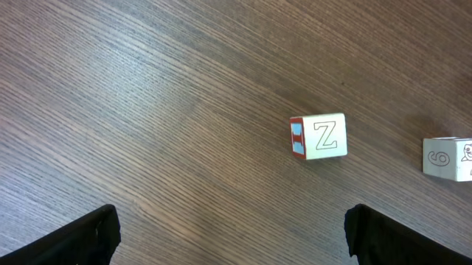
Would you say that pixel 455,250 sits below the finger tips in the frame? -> Yes
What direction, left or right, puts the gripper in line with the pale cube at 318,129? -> Right
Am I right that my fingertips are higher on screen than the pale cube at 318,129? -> No
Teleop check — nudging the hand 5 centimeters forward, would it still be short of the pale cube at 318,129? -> Yes
